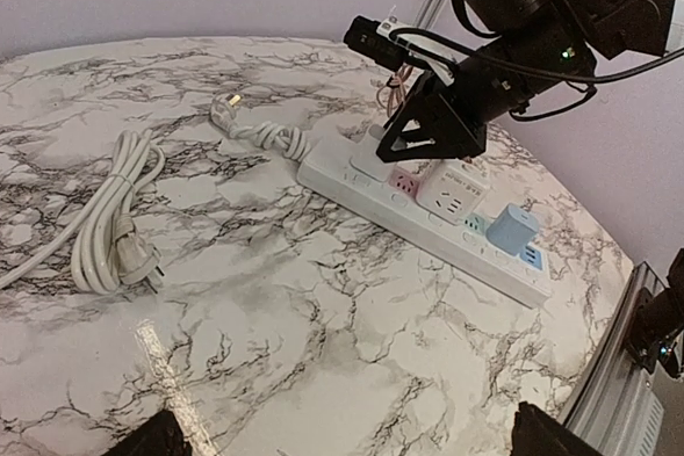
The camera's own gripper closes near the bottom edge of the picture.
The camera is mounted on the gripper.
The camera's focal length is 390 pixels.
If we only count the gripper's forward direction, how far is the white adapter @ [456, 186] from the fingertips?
11.5in
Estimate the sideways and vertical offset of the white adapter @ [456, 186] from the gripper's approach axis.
right by 4.2in, then down by 1.0in
